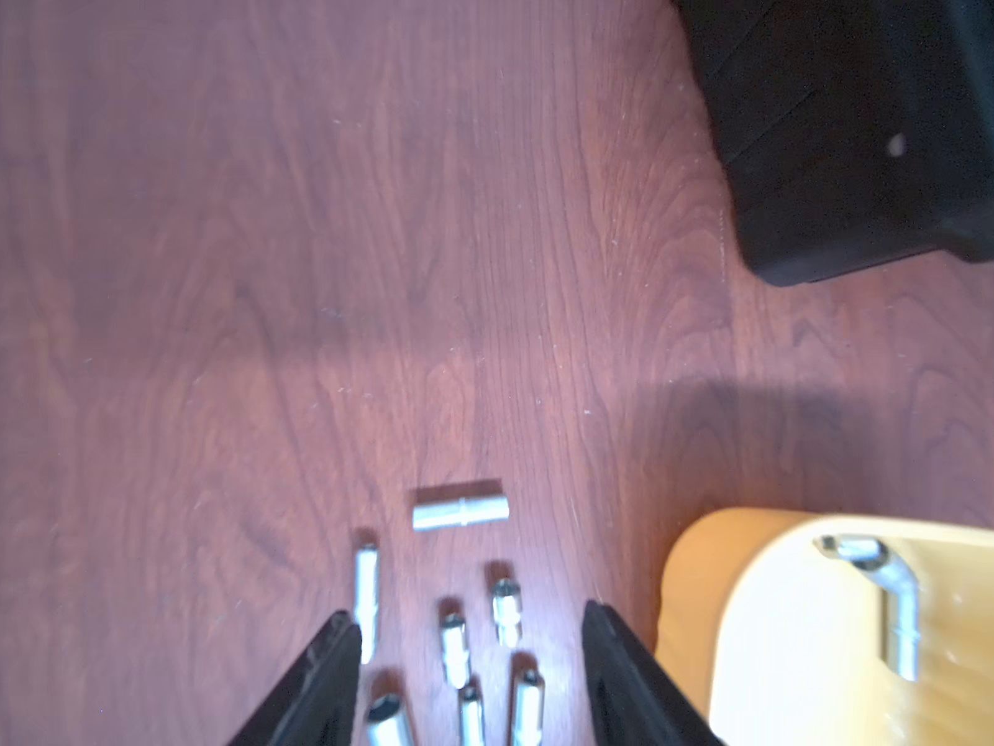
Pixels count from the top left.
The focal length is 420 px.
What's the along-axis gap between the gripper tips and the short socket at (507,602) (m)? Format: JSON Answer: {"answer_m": 0.071}
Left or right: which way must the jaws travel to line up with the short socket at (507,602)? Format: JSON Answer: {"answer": "right"}
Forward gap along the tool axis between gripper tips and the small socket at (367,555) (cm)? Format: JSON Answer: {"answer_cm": 8.1}
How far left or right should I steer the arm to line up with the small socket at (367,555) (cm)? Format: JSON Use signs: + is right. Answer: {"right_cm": -5.3}
